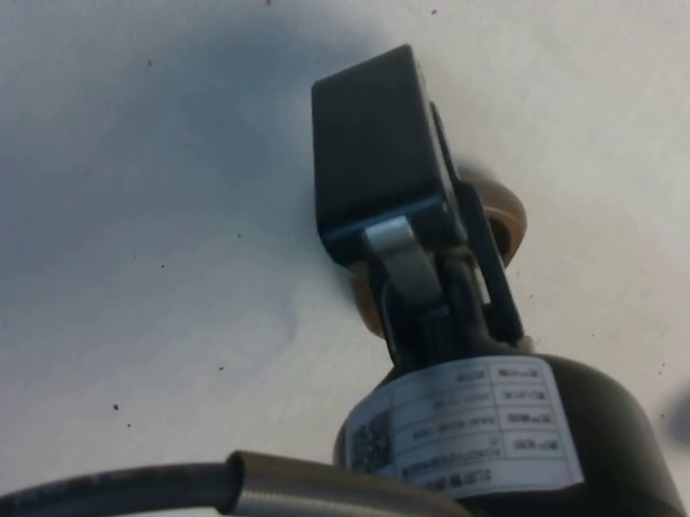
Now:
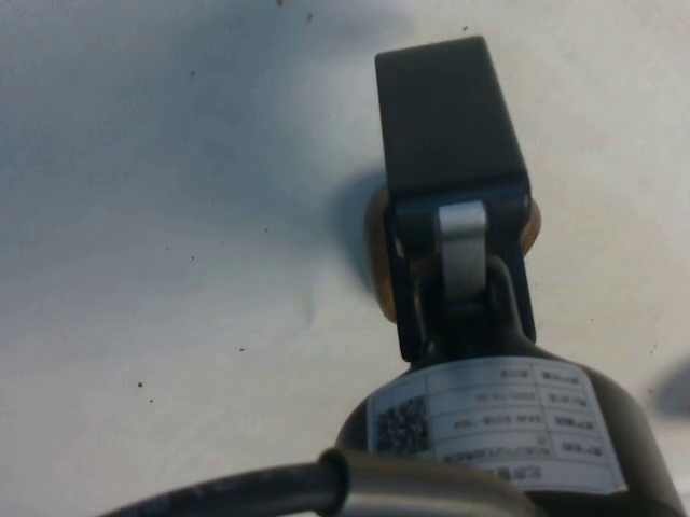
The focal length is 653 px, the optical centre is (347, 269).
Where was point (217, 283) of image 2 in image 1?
[192, 294]
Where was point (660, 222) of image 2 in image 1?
[657, 227]
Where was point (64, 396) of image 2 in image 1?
[40, 418]
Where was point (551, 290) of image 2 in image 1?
[546, 302]
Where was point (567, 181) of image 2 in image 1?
[554, 181]
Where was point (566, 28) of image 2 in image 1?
[540, 13]
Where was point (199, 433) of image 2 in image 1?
[184, 460]
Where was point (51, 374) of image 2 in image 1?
[25, 393]
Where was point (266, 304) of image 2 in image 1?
[246, 317]
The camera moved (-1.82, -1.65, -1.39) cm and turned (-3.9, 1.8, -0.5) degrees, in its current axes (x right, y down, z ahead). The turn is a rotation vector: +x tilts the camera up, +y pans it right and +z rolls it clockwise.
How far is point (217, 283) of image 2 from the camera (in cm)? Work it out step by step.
In image 1: (192, 294)
Lens distortion: small
Without the rotation = (192, 294) rotated by (3.9, -1.8, 0.5) degrees = (170, 248)
Parallax in x = 170 - 217 = -47 px
Pixels from centre = 170 - 347 = -177 px
Depth = (focal length * move right - pixels from centre * move ahead) / parallax = (653 * (-1.82) - (-177) * (-1.39)) / (-47) = (-1188.46 - 246.03) / (-47) = -1434.49 / (-47) = 30.5 cm
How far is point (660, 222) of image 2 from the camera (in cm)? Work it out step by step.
In image 1: (657, 227)
Lens distortion: small
Without the rotation = (657, 227) rotated by (3.9, -1.8, 0.5) degrees = (635, 186)
Parallax in y = 186 - 222 = -36 px
Pixels from centre = 186 - 269 = -83 px
Depth = (focal length * move down - pixels from centre * move ahead) / parallax = (653 * (-1.65) - (-83) * (-1.39)) / (-36) = (-1077.45 - 115.37) / (-36) = -1192.82 / (-36) = 33.1 cm
